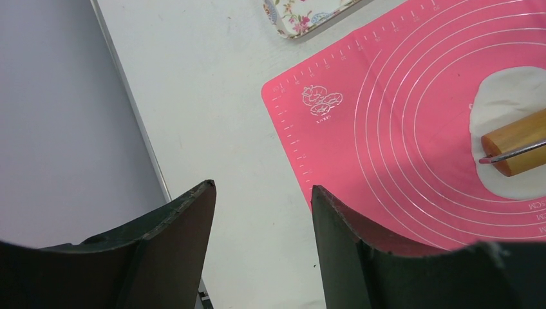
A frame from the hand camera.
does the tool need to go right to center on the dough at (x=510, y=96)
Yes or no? yes
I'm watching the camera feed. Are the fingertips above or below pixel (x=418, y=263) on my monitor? above
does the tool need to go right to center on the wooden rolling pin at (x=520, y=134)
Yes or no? yes
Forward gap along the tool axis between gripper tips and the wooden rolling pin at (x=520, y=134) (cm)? 8 cm
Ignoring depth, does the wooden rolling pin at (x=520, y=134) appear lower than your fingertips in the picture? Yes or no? no
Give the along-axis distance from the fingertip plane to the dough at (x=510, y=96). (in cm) 12 cm
